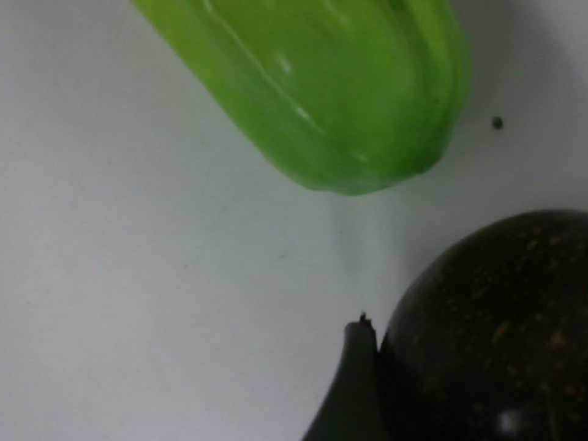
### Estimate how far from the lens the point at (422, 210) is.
About 0.133 m from the camera.

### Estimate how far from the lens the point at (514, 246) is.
About 0.093 m from the camera.

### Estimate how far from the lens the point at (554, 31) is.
About 0.126 m from the camera.

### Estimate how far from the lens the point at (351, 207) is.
About 0.137 m from the camera.

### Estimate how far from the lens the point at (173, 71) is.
About 0.145 m from the camera.

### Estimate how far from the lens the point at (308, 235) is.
About 0.139 m from the camera.

